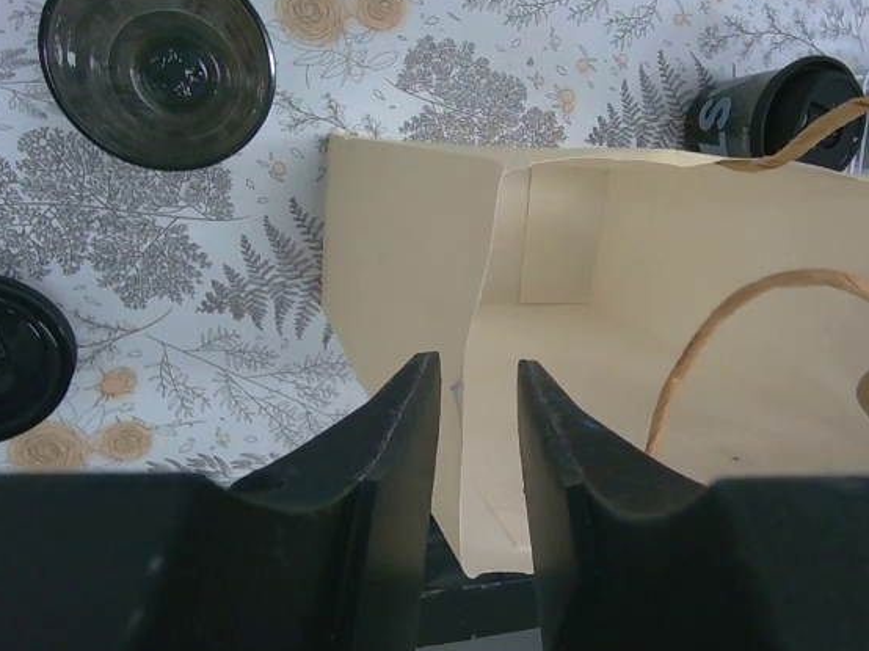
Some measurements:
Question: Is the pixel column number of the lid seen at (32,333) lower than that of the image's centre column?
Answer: Yes.

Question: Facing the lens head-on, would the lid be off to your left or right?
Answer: Right.

